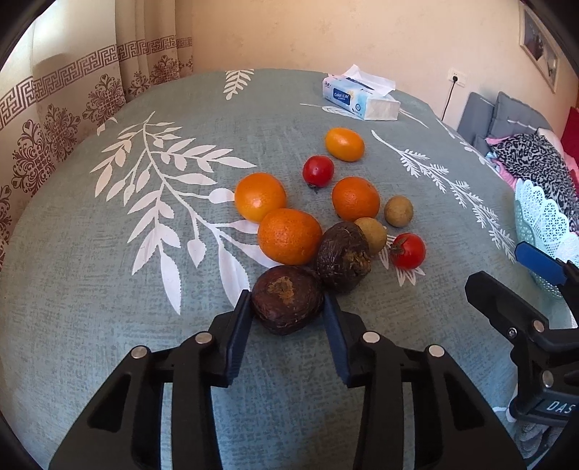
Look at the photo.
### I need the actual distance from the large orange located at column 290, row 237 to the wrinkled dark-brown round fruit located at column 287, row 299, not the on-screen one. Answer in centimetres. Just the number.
3.5

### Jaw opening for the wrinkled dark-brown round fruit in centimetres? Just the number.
3.8

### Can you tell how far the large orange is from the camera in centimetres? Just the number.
12.4

